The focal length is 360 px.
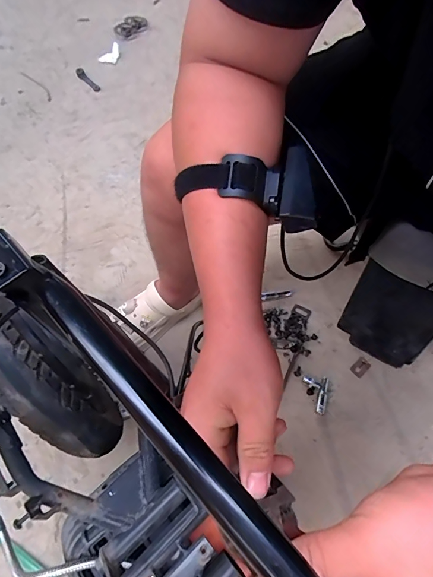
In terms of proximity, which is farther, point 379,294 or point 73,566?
point 379,294

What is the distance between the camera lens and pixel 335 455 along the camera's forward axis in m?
0.715

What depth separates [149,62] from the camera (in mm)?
1270

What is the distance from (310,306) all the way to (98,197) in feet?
2.153

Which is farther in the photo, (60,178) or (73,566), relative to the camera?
(60,178)

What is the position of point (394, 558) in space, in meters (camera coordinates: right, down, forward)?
(0.091, 0.138, 0.183)

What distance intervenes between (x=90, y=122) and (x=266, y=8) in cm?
106.9

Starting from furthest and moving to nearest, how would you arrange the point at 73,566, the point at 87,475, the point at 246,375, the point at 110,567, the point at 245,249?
the point at 87,475 → the point at 73,566 → the point at 110,567 → the point at 245,249 → the point at 246,375

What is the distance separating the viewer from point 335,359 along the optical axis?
0.796 meters

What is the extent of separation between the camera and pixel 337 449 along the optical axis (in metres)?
0.720

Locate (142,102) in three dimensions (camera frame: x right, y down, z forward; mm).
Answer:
(-241, -605, 1161)

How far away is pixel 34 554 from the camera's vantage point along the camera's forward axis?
66.1 cm

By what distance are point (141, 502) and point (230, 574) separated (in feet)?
0.419

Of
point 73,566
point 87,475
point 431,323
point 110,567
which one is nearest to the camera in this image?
point 110,567

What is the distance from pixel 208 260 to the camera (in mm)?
286

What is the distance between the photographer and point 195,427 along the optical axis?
24.6cm

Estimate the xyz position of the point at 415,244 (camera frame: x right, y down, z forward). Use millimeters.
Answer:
(267, -59, 480)

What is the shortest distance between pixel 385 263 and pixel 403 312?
0.609 ft

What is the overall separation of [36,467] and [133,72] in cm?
124.6

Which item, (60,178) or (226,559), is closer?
(226,559)

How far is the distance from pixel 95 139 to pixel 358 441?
1.091 metres

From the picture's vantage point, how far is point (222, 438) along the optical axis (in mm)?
249

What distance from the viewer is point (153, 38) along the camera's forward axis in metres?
1.350
